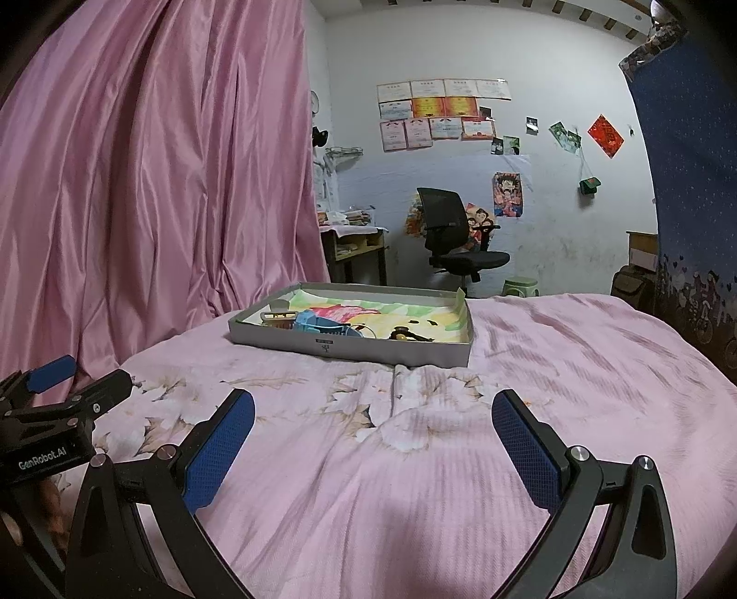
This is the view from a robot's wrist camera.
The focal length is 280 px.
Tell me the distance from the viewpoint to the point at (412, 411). 21.2 centimeters
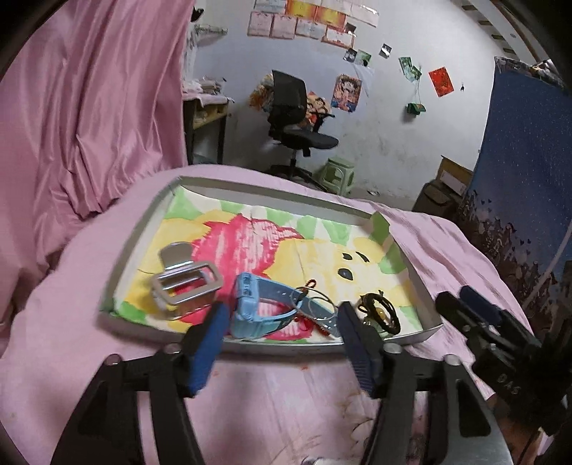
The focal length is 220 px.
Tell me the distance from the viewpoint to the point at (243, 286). 16.2 centimeters
